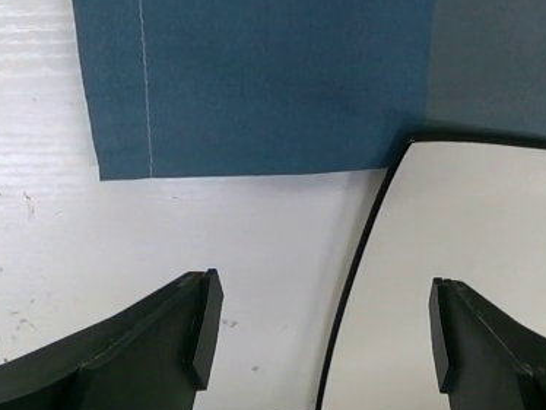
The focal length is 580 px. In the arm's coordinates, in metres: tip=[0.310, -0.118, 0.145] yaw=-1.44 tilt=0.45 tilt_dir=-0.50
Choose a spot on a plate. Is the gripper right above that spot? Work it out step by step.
Plate: at (520, 263)
Where the gripper would land: (255, 123)
Gap right in the picture ≈ 0.154 m
Gap up in the picture ≈ -0.107 m
Picture right, in the arm's axes = (cos(yaw), sin(yaw)) = (cos(-1.44), sin(-1.44)) = (0.130, -0.991)
Picture up, in the arm's axes = (-sin(yaw), cos(yaw)) = (0.991, 0.130)
Move = gap right · picture right + gap up · picture up = 0.154 · (0.130, -0.991) + (-0.107) · (0.991, 0.130) = (-0.086, -0.167) m
Goal = tip + move = (0.310, -0.118) + (-0.086, -0.167) = (0.224, -0.285) m
Length of the move = √((-0.086)² + (-0.167)²) = 0.188 m
Lined up (within 0.02 m)? 0.188 ≥ 0.02, so no
